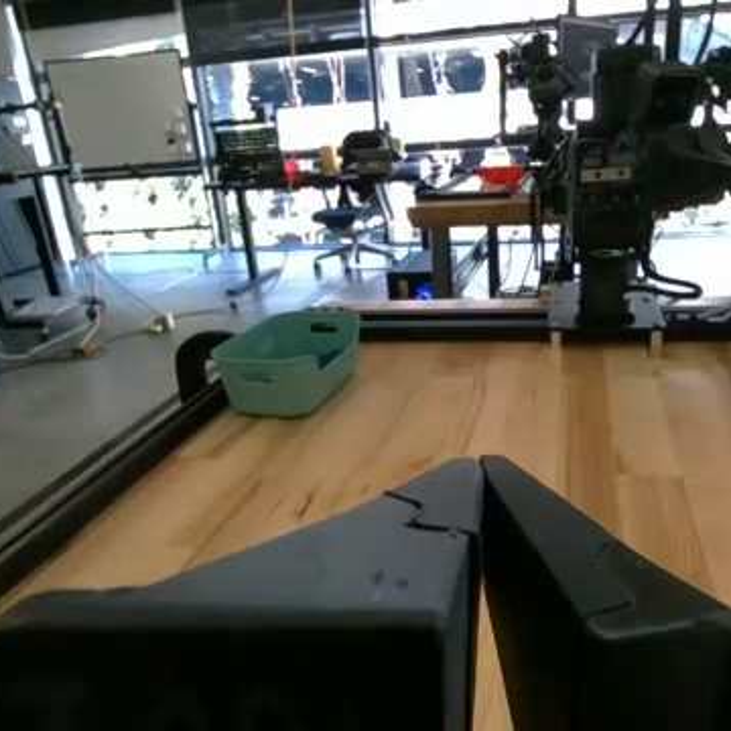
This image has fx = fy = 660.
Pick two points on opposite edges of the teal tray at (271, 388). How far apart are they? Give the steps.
True size: about 13.7 cm
Edge pixels: (218, 365), (356, 365)
Size in pixels = 356 - 218 = 138 px
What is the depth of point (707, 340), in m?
0.713
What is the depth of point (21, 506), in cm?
222.1
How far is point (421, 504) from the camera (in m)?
0.086
